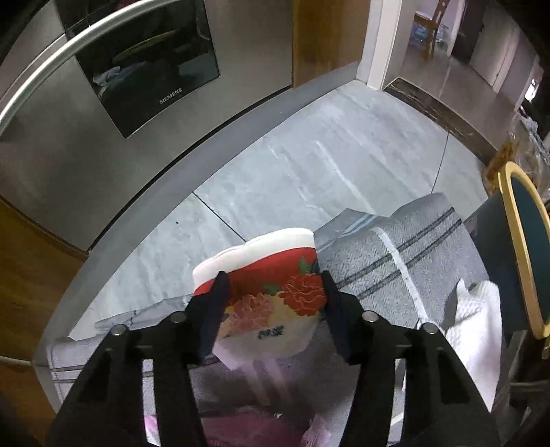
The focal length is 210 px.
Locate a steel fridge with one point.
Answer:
(103, 103)

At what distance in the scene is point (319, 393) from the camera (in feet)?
0.348

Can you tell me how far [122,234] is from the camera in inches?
13.79

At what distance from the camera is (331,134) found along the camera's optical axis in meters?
0.516

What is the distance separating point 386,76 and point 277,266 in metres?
0.891

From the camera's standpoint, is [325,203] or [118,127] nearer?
[118,127]

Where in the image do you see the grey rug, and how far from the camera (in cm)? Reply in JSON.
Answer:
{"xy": [395, 261], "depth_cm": 14.0}

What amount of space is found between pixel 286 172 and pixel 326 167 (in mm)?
94

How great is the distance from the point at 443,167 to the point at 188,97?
26.84 inches

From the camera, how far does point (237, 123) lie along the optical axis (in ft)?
1.370

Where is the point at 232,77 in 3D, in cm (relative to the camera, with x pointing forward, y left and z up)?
(31.7, 7.3, 27.2)

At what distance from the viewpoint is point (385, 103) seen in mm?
592

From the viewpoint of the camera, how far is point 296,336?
0.107 meters

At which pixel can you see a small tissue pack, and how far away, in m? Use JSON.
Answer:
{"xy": [265, 248], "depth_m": 0.128}

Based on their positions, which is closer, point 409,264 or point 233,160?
point 409,264

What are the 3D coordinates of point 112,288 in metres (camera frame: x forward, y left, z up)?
(0.367, 0.365, -0.144)

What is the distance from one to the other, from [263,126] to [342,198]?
10.39 inches

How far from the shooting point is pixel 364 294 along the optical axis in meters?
0.133

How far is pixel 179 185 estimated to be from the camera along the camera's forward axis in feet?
1.340

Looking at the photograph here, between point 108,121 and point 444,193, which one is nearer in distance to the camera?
point 108,121
